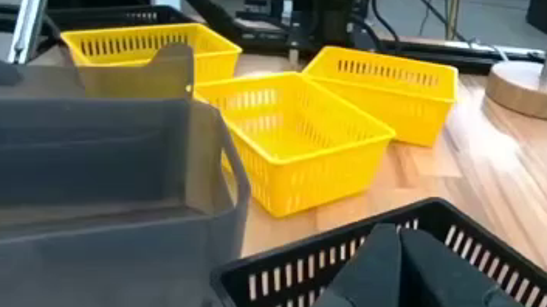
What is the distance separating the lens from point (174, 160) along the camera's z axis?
37.9 cm

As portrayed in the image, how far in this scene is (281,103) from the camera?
0.501 meters

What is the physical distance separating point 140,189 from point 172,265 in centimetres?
13.5

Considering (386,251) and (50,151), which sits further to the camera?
(50,151)

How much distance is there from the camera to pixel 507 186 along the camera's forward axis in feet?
1.430

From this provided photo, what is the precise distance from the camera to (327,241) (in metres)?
0.270

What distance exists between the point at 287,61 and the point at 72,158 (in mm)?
408

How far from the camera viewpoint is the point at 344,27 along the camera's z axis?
69.5 centimetres

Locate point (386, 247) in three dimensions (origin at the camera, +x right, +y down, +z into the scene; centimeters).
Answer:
(2.1, 1.7, 9.1)

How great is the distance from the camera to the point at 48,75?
17.31 inches

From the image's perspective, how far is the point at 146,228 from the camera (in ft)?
0.818

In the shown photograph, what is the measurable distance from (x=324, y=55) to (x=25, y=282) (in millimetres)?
400

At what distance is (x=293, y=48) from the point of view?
0.707 m

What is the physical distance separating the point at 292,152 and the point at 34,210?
0.209m

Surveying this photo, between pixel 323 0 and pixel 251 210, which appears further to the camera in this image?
pixel 323 0

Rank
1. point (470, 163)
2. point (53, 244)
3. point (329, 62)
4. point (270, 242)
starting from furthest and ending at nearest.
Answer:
1. point (329, 62)
2. point (470, 163)
3. point (270, 242)
4. point (53, 244)

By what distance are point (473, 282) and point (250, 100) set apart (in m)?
0.420

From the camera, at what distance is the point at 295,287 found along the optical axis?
10.54 inches

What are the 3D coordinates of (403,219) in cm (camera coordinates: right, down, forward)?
(7.8, 3.9, 29.4)

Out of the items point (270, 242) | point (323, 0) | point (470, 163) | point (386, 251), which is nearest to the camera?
point (386, 251)

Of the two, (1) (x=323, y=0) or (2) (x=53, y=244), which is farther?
(1) (x=323, y=0)

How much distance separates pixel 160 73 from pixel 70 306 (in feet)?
0.716

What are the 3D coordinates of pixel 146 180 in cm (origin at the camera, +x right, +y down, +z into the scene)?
(-9.0, 2.0, 38.5)
